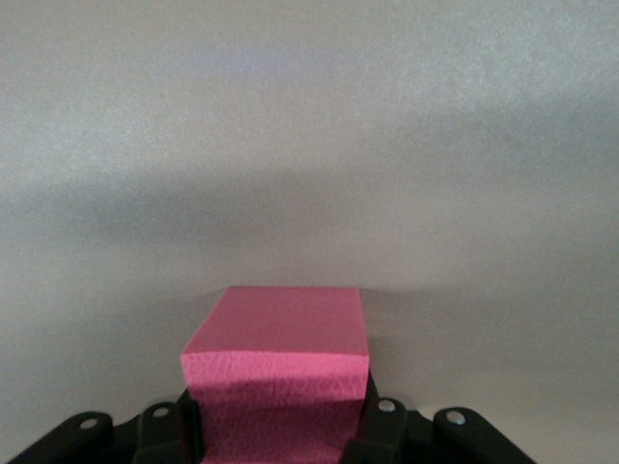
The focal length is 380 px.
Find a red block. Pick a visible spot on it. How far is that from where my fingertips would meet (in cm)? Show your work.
Where the fingertips would meet: at (287, 369), depth ≈ 16.4 cm
Red block: at (276, 362), depth ≈ 11.2 cm
Ahead = object depth - fingertip depth = 11.2 - 16.4 = -5.2 cm
Right of the fingertips ≈ 0.0 cm
Down from the fingertips ≈ -2.1 cm
Distance = sqrt(ahead^2 + right^2 + down^2) = sqrt((-5.2)^2 + 0.0^2 + (-2.1)^2) = 5.6 cm
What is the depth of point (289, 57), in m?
0.147
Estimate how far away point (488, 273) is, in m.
0.162
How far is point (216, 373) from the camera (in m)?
0.114
